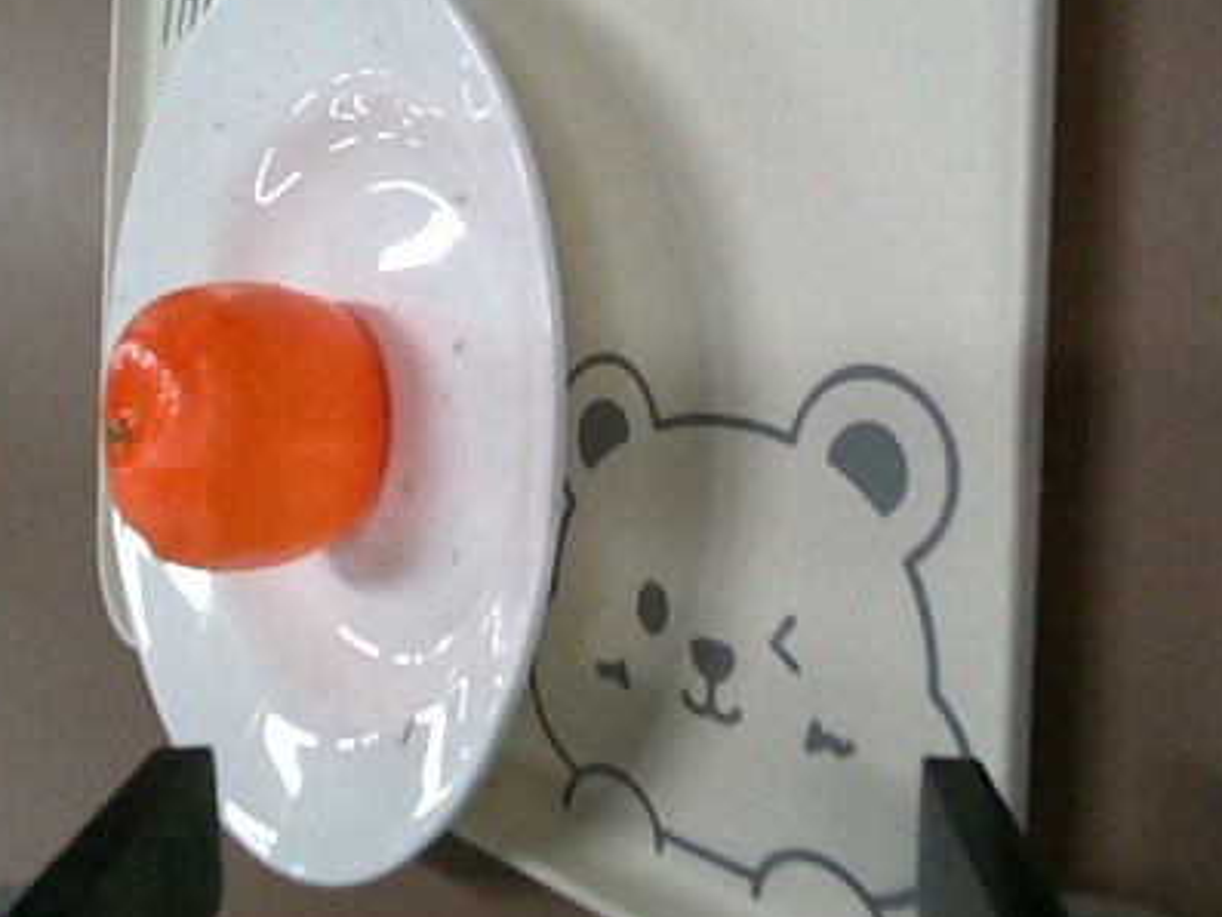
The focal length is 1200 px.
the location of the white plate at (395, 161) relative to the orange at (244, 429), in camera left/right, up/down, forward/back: 2.8 centimetres to the right, 6.7 centimetres up and 3.1 centimetres forward
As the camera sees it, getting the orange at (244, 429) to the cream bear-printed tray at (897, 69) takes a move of 13.7 centimetres to the right, 6.7 centimetres up and 7.1 centimetres back.
